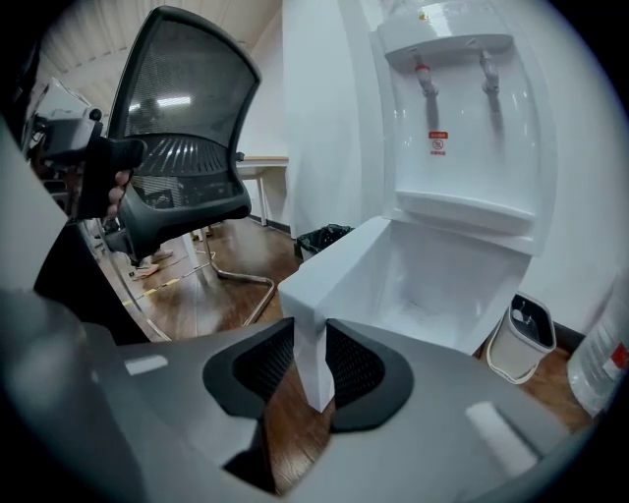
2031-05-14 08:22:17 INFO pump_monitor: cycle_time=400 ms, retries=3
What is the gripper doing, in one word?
Grasping

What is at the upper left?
It is a black mesh-backed office chair.

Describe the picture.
A wide-angle view shows a gripper with black fingertips around part of a white object, with a water dispenser, an office chair and bins in a room with a wooden floor.

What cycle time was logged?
The logged cycle time was 400 ms.

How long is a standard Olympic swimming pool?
50 metres

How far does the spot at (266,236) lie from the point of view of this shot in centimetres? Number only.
157.2

